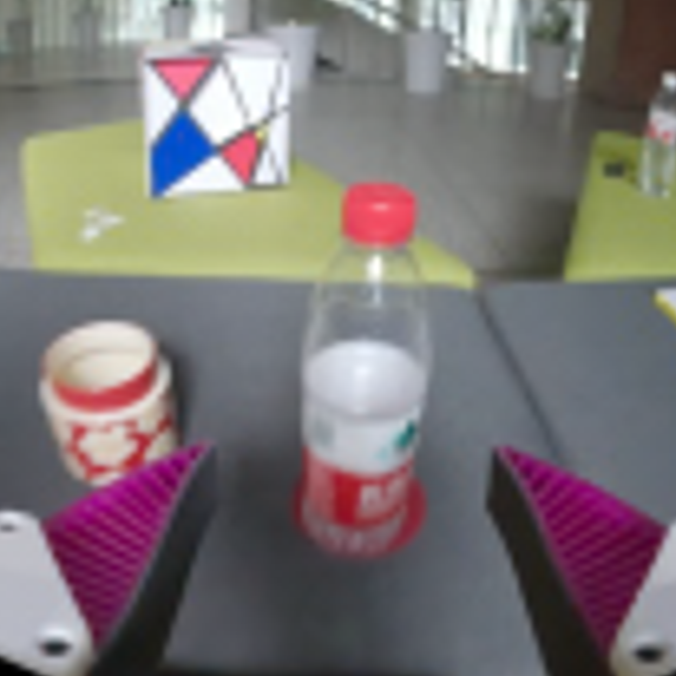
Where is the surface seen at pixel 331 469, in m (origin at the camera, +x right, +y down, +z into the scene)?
(-0.004, 0.070, 0.300)

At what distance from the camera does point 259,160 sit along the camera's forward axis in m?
0.820

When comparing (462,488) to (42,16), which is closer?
(462,488)

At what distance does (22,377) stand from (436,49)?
3.451m

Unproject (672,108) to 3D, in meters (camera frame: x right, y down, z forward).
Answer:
(0.608, -0.390, 0.847)

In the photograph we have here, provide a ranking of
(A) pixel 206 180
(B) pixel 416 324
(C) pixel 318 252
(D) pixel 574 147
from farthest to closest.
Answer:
(D) pixel 574 147, (A) pixel 206 180, (C) pixel 318 252, (B) pixel 416 324

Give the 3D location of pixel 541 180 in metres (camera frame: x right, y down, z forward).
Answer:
(0.844, -0.631, 2.207)

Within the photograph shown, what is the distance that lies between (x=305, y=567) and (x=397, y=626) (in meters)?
0.069

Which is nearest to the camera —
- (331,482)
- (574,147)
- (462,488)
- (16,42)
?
(331,482)

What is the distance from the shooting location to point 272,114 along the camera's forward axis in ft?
2.580

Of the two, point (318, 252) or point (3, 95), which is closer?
point (318, 252)

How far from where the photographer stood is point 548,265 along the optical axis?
160.8cm

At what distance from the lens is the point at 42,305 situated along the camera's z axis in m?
0.561

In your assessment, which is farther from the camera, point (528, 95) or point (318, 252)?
point (528, 95)

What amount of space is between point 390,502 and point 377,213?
16.9 centimetres

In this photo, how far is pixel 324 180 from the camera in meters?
0.904

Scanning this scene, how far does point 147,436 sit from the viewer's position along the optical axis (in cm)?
36.8

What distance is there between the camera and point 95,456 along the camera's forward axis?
0.357 m

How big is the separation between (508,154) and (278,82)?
6.545 feet

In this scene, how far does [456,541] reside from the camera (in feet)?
1.188

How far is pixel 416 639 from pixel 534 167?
2.403m

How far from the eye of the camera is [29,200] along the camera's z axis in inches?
31.45

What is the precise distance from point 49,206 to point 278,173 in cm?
36.1
